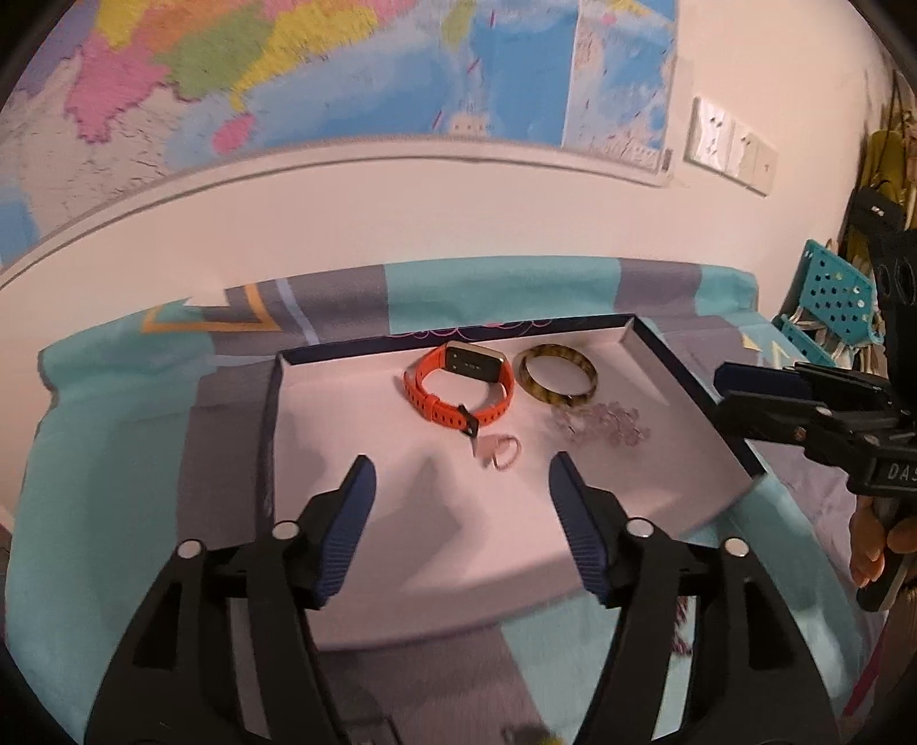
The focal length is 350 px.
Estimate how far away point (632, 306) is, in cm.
38.7
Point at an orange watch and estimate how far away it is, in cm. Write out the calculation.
Position in the image: (469, 360)
Edges: (424, 417), (501, 353)
Apparent size = sqrt((501 - 424)**2 + (417 - 353)**2) = 100 px
Real size ~ 6.8 cm
Distance = focal length * real size / apparent size = 350 * 6.8 / 100 = 23.8 cm
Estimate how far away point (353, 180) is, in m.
0.24
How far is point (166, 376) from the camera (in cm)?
23.9
